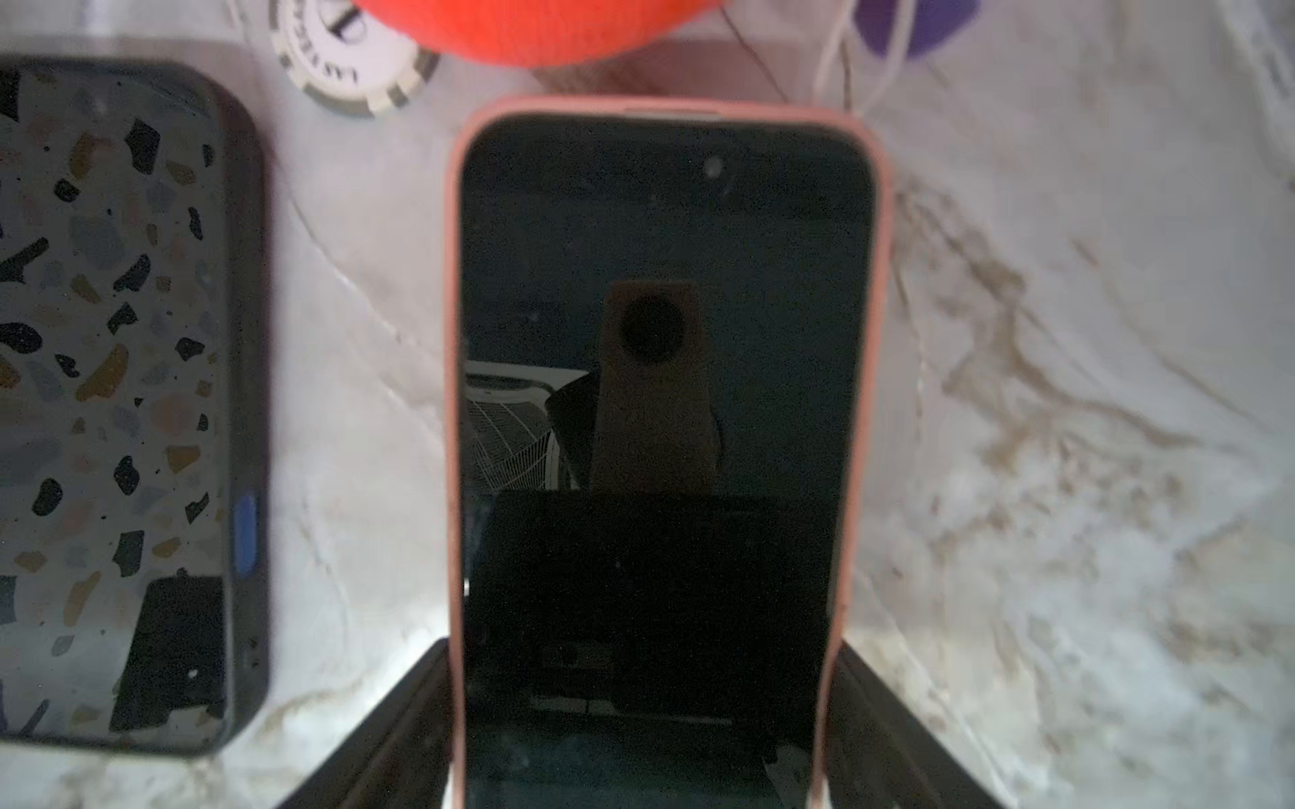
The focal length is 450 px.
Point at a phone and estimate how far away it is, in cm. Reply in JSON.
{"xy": [132, 288], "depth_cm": 9.9}
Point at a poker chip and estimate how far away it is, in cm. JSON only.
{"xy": [353, 63], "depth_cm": 10.4}
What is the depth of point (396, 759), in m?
0.068
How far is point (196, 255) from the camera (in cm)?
9.9
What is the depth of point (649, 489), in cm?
8.4
